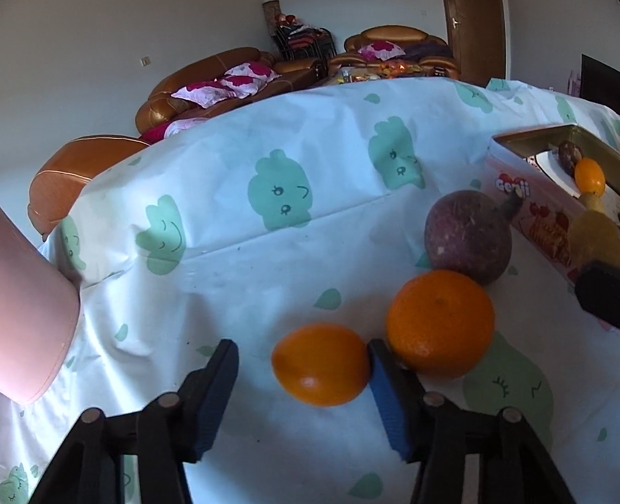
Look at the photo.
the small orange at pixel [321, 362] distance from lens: 10 cm
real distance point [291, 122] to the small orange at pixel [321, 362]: 18 cm
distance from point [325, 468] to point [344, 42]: 443 cm
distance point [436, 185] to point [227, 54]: 328 cm
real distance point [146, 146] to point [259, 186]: 94 cm
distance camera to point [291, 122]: 20 cm
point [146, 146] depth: 86 cm
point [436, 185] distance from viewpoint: 19 cm
